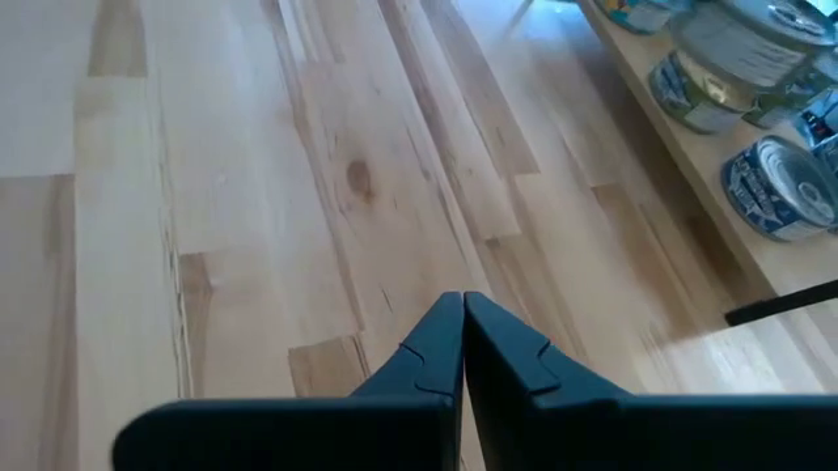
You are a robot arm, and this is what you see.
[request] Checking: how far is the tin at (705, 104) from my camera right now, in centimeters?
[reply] 35.1 centimeters
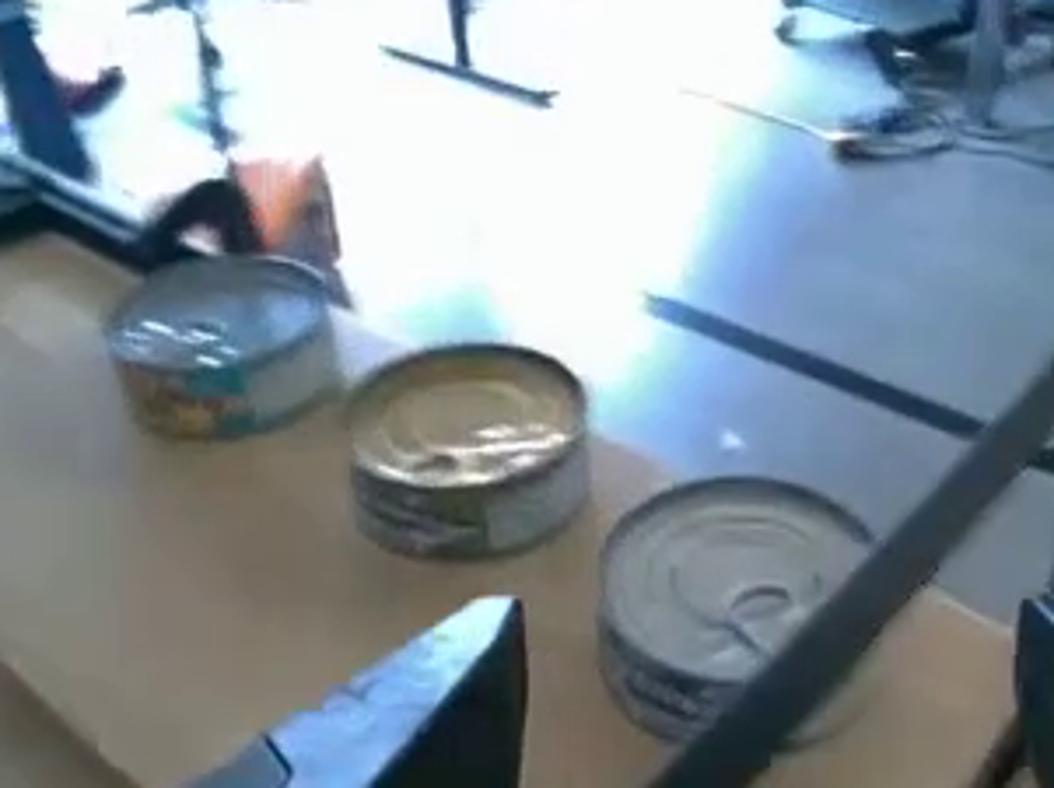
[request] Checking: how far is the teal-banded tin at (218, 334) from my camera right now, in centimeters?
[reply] 42.6 centimeters
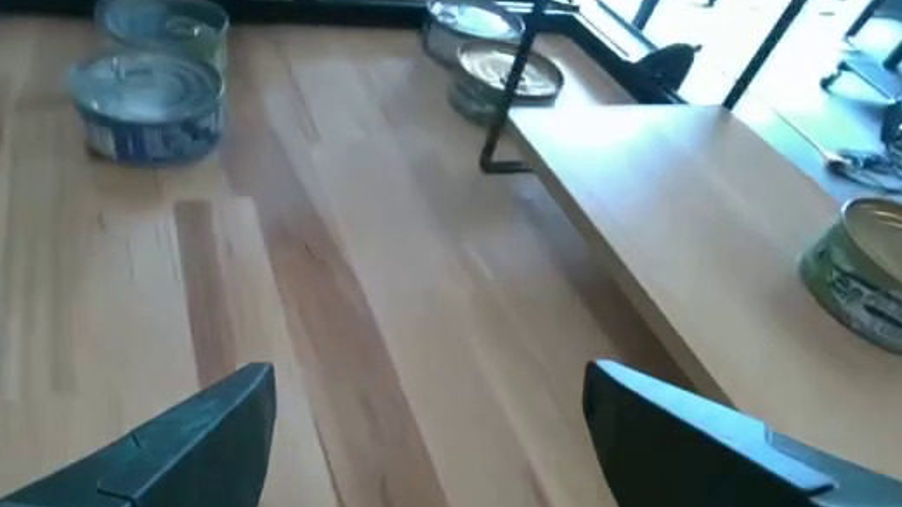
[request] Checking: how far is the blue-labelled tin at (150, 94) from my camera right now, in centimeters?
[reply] 32.5 centimeters
